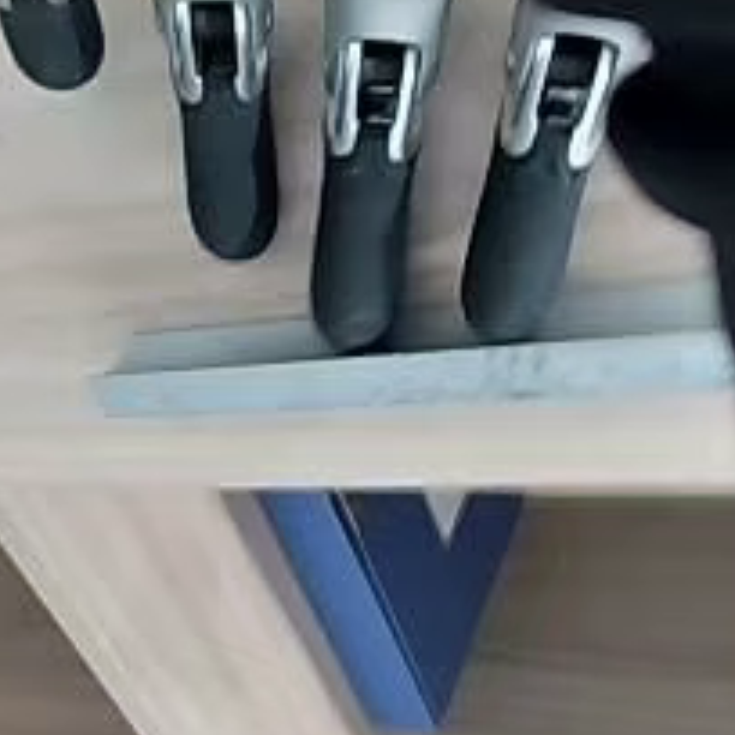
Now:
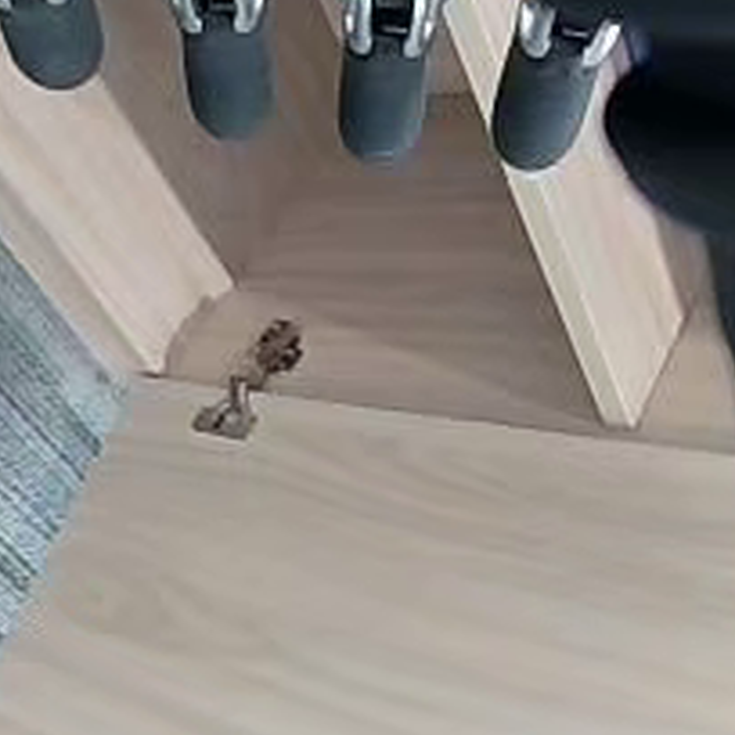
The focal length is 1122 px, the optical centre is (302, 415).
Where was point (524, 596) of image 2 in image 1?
out of view
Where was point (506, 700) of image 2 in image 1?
out of view
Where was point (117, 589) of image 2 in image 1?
out of view
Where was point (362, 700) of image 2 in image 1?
out of view
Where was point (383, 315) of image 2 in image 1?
out of view
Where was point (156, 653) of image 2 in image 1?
out of view
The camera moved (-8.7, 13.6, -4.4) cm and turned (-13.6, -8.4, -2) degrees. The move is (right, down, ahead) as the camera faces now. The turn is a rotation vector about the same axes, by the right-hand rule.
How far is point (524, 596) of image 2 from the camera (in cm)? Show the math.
Match in image 1: out of view, so can't triangulate
Estimated depth ≈ 61.5 cm
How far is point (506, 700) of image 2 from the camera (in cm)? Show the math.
Match in image 1: out of view, so can't triangulate
Estimated depth ≈ 59.1 cm
